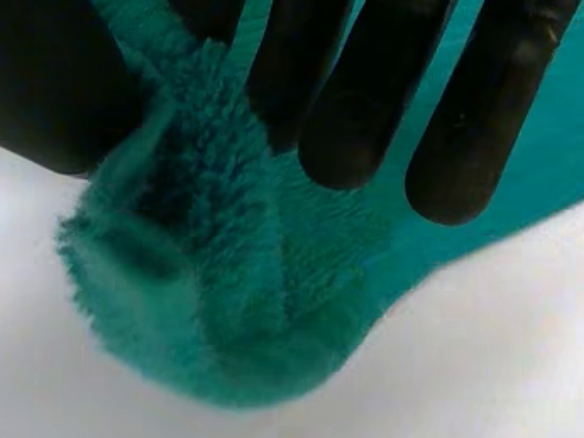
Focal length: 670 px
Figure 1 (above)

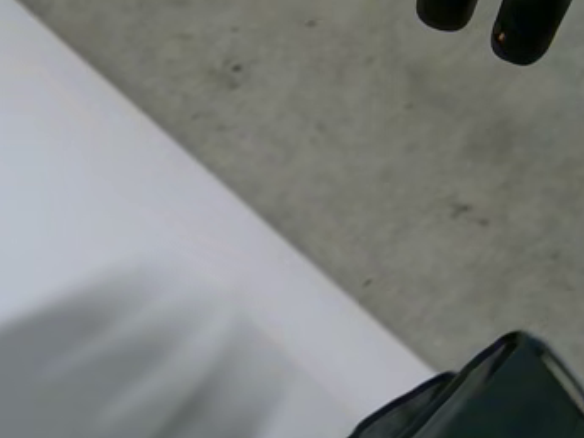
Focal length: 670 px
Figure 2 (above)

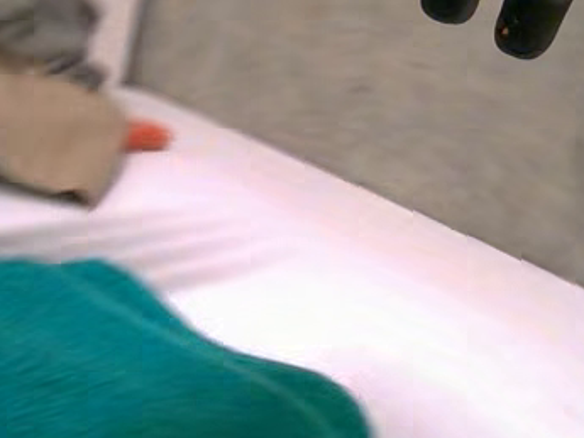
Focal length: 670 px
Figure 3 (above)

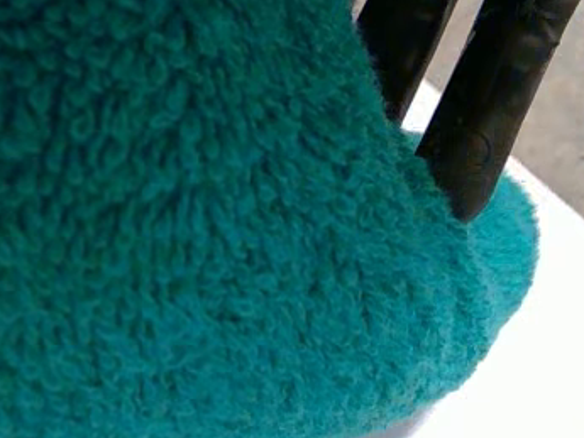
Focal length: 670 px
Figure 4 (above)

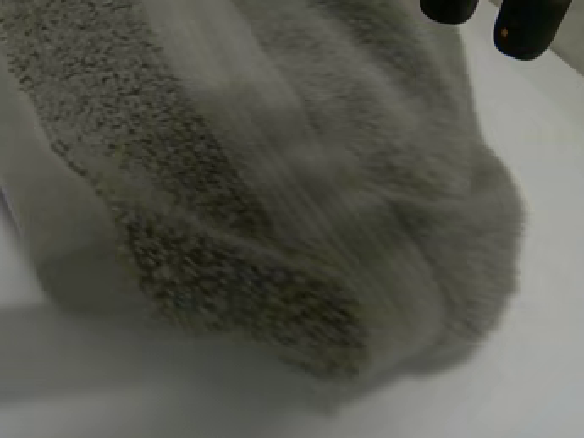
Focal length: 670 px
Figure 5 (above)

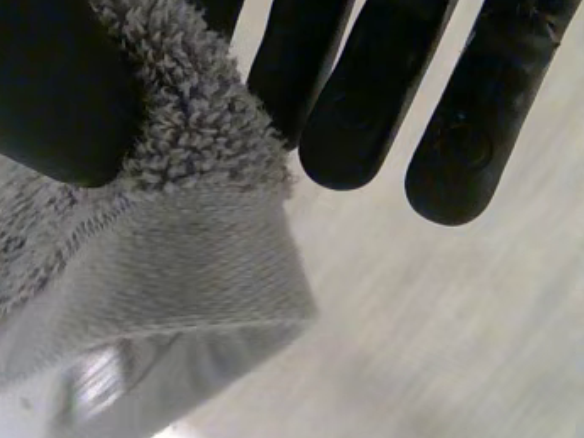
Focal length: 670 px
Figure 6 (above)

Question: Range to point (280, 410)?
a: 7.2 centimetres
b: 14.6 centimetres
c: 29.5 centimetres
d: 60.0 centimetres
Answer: d

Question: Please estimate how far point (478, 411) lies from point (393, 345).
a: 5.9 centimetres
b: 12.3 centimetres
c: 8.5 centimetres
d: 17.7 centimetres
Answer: c

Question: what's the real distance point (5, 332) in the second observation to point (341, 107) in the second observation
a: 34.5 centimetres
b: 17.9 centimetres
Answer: a

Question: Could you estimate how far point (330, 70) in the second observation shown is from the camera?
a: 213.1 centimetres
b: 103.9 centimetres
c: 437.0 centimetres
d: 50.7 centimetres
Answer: d

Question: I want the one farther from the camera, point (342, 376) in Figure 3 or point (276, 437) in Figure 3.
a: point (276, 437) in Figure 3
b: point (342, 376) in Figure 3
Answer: b

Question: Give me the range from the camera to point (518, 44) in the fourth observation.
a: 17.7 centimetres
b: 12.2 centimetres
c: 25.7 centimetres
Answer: b

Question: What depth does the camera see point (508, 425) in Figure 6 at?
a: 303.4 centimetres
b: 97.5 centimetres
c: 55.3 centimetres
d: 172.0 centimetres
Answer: c

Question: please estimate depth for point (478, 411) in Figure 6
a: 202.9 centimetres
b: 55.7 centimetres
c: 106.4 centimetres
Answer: b

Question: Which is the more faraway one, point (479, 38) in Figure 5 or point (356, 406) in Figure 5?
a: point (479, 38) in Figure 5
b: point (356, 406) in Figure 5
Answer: a

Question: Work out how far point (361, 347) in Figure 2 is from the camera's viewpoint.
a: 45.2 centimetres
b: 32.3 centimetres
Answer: a

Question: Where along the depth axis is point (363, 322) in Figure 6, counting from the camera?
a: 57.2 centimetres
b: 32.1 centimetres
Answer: a

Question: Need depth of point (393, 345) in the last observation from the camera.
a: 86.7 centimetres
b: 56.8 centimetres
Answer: b

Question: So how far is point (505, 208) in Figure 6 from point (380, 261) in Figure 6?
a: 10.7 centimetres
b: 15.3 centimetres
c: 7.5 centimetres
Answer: a

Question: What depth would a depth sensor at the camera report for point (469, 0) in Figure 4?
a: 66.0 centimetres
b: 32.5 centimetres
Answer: a

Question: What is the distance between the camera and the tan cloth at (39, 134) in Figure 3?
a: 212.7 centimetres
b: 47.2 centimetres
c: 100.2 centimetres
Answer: b

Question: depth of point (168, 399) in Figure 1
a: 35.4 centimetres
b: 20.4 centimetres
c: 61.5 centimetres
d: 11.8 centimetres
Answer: b

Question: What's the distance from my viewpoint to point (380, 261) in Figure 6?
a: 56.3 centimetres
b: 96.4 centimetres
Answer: a

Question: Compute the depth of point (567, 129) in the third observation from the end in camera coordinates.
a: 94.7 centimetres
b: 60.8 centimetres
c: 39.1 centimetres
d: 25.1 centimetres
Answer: b

